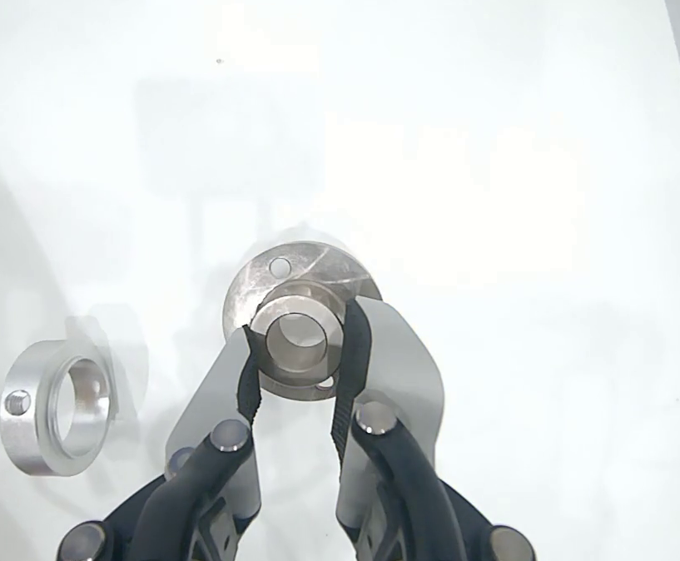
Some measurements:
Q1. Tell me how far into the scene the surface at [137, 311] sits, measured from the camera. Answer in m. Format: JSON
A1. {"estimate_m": 0.158}

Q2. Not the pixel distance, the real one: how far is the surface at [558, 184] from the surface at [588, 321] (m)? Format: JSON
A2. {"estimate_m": 0.059}

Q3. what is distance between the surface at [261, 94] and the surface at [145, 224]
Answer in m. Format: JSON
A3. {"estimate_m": 0.065}

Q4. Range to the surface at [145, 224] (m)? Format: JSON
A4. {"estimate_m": 0.152}

